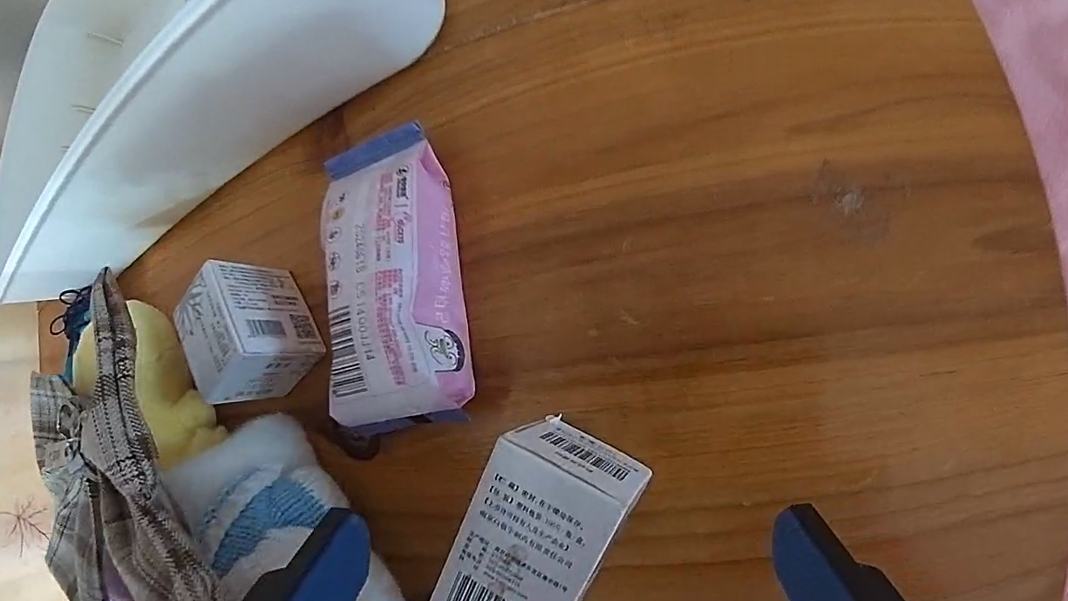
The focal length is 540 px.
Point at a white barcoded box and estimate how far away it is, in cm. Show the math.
Pixel: (534, 552)
Edges: (468, 508), (594, 580)
Size in pixels = sqrt((594 - 468)^2 + (580 - 508)^2) = 145 px
True size: about 3.4 cm
Depth = focal length * true size / size in pixels = 540 * 3.4 / 145 = 12.7 cm
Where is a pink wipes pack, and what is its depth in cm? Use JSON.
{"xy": [395, 290], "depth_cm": 13.7}
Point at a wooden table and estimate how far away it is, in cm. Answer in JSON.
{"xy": [739, 181], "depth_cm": 13.6}
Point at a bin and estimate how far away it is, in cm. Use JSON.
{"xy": [215, 35], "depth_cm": 10.3}
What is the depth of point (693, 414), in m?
0.142
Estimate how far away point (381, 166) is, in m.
0.150
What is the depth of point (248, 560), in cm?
12.8
